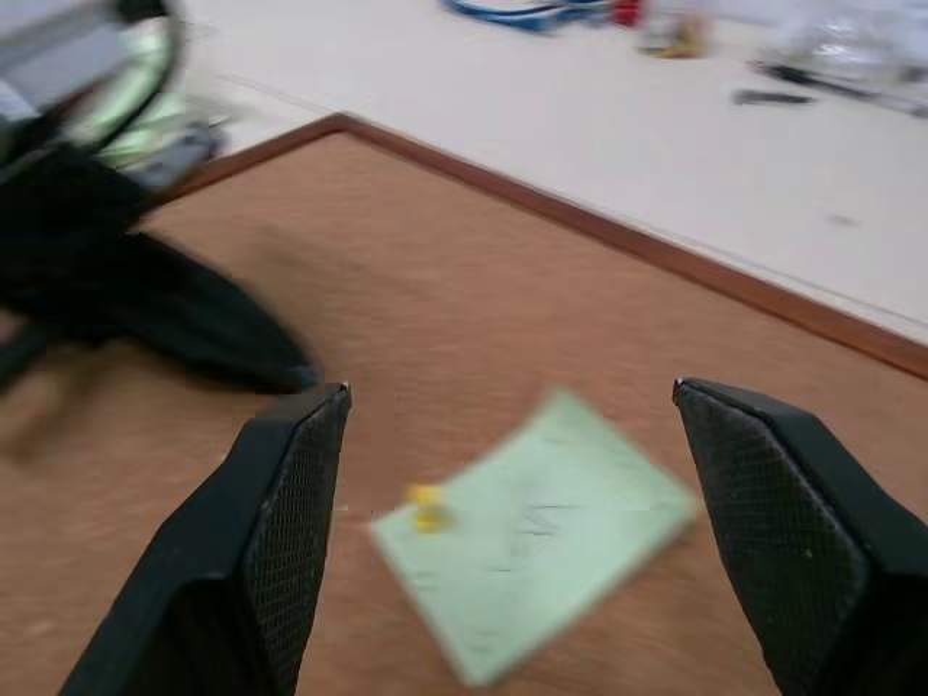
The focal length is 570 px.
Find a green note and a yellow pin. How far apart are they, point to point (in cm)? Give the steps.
Green note: at (537, 524), depth ≈ 15.9 cm
Yellow pin: at (425, 505), depth ≈ 16.1 cm
Difference across the image ≈ 3.2 cm
Depth difference = 16.1 - 15.9 = 0.2 cm
Total distance = √(difference across the image² + depth difference²) = √(3.2² + 0.2²) = 3.2 cm
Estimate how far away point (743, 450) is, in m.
0.08
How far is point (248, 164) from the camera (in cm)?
31.6
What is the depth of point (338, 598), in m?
0.14
